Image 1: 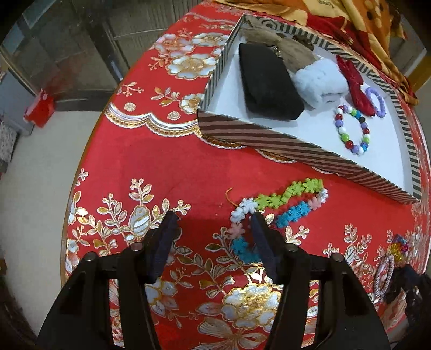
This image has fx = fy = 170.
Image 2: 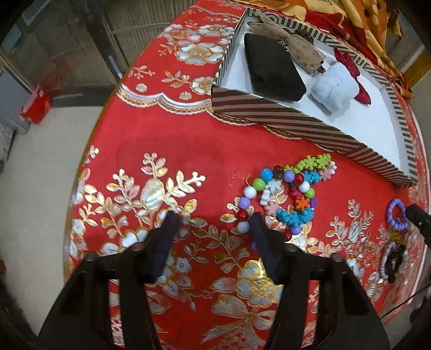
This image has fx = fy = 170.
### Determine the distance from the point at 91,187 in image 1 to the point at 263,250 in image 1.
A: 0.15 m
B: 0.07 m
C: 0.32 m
A

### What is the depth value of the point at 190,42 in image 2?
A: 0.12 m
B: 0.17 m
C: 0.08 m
B

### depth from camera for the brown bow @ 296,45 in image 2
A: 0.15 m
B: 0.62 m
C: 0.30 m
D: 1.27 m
A

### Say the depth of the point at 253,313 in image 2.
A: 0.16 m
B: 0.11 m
B

